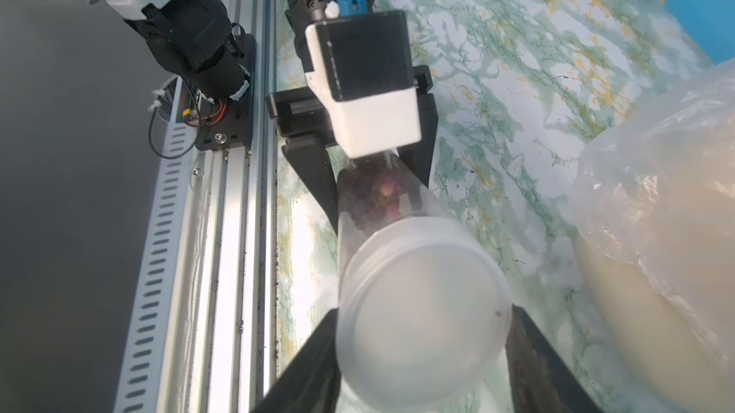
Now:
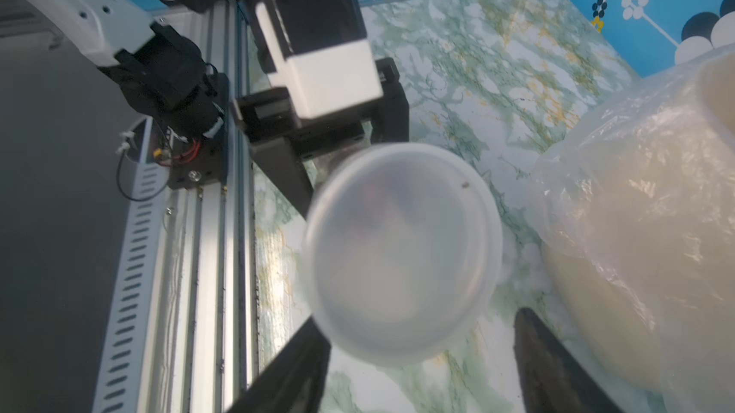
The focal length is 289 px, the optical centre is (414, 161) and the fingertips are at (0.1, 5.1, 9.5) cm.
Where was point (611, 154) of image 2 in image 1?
[692, 148]
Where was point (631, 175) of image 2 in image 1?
[717, 177]
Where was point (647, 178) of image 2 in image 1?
out of view
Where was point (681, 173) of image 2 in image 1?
out of view
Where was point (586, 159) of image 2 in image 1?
[653, 151]
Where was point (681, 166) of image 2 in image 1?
out of view
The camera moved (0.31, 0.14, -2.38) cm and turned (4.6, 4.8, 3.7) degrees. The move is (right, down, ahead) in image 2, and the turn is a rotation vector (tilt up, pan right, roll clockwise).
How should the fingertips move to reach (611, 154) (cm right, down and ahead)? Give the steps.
Same point in image 1: (692, 148)
Lens distortion: small
With the camera's turn undone = (692, 148) rotated by (-4.6, -4.8, -3.7) degrees = (648, 155)
Disparity in x = 648 - 611 = 37 px
Pixels from centre = 648 - 414 = 234 px
Depth = (focal length · move right - pixels from centre · move ahead) / disparity = (289 · 0.31 - 234 · (-2.38)) / 37 = (89.59 - (-556.92)) / 37 = 646.51 / 37 = 17.5 cm
Right of the camera = (x - centre x) · depth / focal length = (611 - 414) · 17.5 / 289 = 11.9 cm
Down from the camera = (y - centre y) · depth / focal length = (154 - 161) · 17.5 / 289 = -0.4 cm
From the fingertips = (right, down, depth) - fingertips = (11.9, -0.4, 17.5) - (0.1, 5.1, 9.5) = (11.8, -5.5, 8.0) cm
Would closing now pinch that exact spot? no
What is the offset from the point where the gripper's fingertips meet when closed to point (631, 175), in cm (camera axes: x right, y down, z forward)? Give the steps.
Same point in image 1: (717, 177)
Lens distortion: small
With the camera's turn undone = (717, 177) rotated by (-4.6, -4.8, -3.7) degrees = (673, 181)
Disparity in x = 673 - 631 = 42 px
Pixels from centre = 673 - 414 = 259 px
Depth = (focal length · move right - pixels from centre · move ahead) / disparity = (289 · 0.31 - 259 · (-2.38)) / 42 = (89.59 - (-616.42)) / 42 = 706.01 / 42 = 16.8 cm
Right of the camera = (x - centre x) · depth / focal length = (631 - 414) · 16.8 / 289 = 12.6 cm
Down from the camera = (y - centre y) · depth / focal length = (175 - 161) · 16.8 / 289 = 0.8 cm
From the fingertips = (right, down, depth) - fingertips = (12.6, 0.8, 16.8) - (0.1, 5.1, 9.5) = (12.5, -4.3, 7.3) cm
Would closing now pinch that exact spot? no
